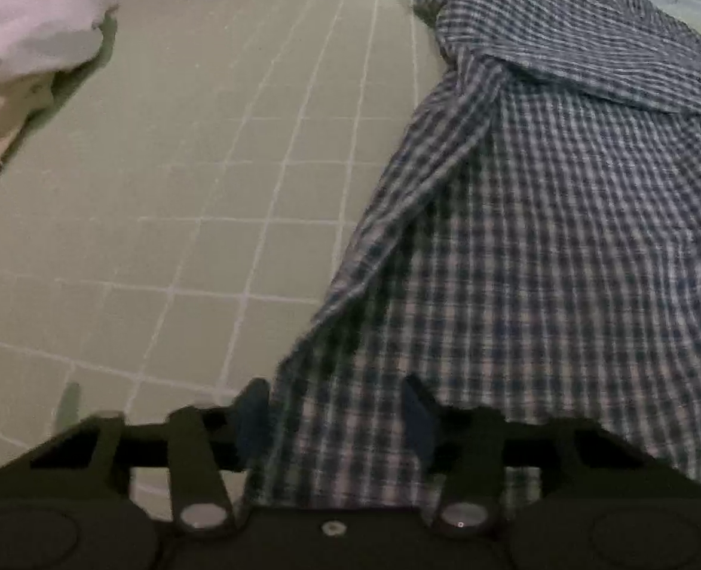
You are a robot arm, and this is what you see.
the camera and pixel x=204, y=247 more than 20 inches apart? No
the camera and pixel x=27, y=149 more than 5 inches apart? Yes
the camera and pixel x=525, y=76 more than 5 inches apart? Yes
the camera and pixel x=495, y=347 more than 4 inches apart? Yes
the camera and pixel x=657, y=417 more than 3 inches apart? Yes
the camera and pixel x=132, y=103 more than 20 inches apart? No
